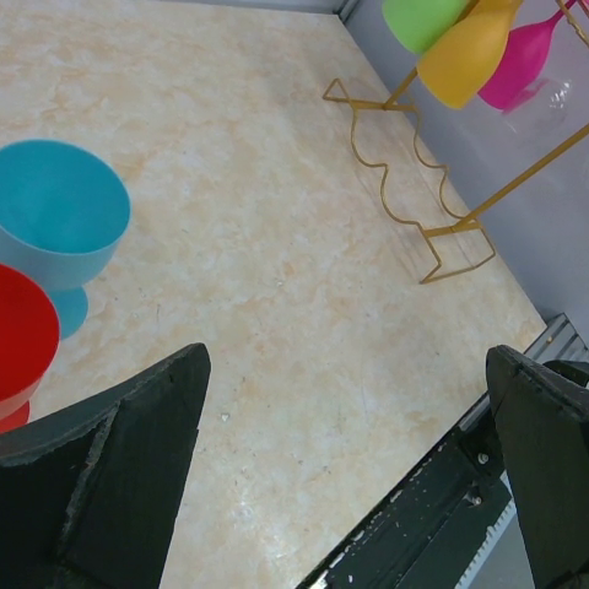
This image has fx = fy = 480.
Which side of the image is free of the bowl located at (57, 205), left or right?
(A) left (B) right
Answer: B
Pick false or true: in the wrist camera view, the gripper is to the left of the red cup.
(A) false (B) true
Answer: A
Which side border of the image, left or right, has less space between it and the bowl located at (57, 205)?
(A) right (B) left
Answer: B
